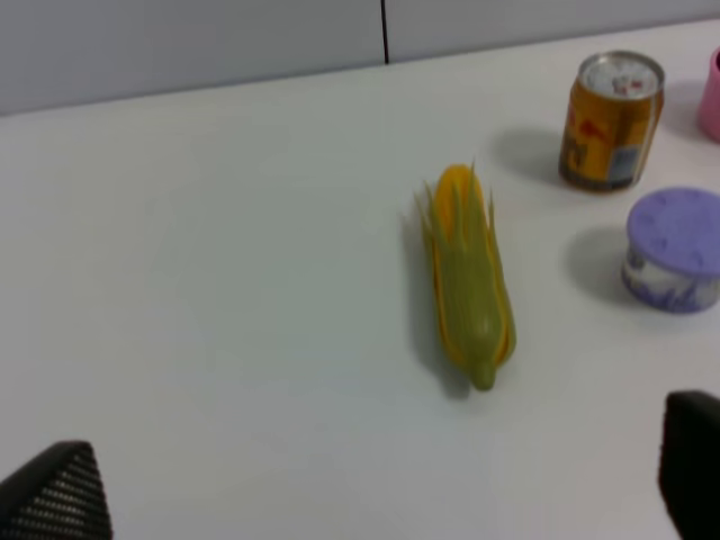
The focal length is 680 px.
From where this photo was taken, how far away is point x=680, y=90 in inches? Digits only.
=> 25.2
Using depth, how far is point x=294, y=239 from point x=416, y=448 in inches? Digits only.
=> 8.2
Check: point x=623, y=366 nearer than 11 inches to camera?
=> nope
Point x=411, y=299 closer than 45 inches to the lens?
=> yep
Could you estimate how far point x=294, y=239 is from the camera in inches? Digits only.
=> 21.6
Which has more distance from the camera: point x=623, y=194 or point x=234, y=412?
=> point x=623, y=194
